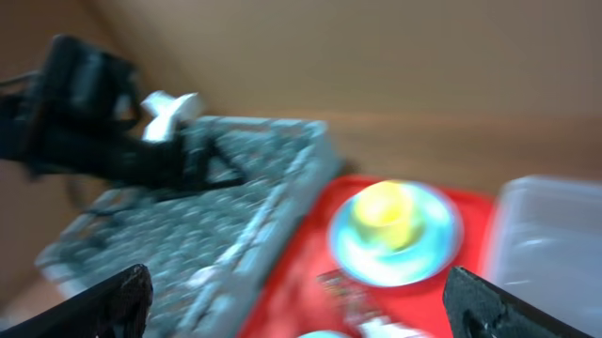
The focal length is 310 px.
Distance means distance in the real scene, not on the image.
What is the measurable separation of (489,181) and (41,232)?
1126 mm

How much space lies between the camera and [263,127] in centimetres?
70.7

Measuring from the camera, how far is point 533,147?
0.49 meters

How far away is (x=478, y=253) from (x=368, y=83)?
0.41 metres

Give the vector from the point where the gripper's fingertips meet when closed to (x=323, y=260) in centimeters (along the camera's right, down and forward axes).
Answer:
(4.1, 11.8, 40.8)

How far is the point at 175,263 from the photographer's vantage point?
0.61m

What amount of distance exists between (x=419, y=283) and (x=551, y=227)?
180 mm

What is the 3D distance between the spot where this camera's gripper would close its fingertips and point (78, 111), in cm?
27.8

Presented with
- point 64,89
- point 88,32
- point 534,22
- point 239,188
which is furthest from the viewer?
point 88,32

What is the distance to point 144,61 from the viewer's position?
1.10m

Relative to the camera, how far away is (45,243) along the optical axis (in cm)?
87.9

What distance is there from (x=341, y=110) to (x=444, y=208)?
0.40 m

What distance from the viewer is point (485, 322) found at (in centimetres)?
7.6

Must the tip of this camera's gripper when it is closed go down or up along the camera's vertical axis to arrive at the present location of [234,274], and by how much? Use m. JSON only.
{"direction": "down", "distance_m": 0.124}

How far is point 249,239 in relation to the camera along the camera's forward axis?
475mm

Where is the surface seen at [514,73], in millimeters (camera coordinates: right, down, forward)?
(359, -157, 502)

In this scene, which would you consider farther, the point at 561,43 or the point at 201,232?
the point at 201,232

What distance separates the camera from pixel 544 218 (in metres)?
0.38

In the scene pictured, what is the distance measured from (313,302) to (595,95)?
1.764 feet

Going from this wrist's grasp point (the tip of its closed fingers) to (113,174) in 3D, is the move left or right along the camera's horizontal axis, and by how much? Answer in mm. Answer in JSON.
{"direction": "left", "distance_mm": 184}

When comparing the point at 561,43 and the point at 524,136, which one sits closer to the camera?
the point at 561,43

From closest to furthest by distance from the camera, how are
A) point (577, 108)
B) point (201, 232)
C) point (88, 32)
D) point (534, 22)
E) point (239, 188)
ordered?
1. point (534, 22)
2. point (577, 108)
3. point (201, 232)
4. point (239, 188)
5. point (88, 32)

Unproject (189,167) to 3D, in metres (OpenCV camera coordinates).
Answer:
(-0.115, 0.000, 0.323)

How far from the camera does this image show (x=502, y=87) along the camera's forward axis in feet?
1.73

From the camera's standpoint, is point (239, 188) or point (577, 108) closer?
point (577, 108)

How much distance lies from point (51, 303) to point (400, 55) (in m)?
0.96

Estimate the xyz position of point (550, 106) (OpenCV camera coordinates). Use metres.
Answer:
(0.429, -0.104, 0.513)
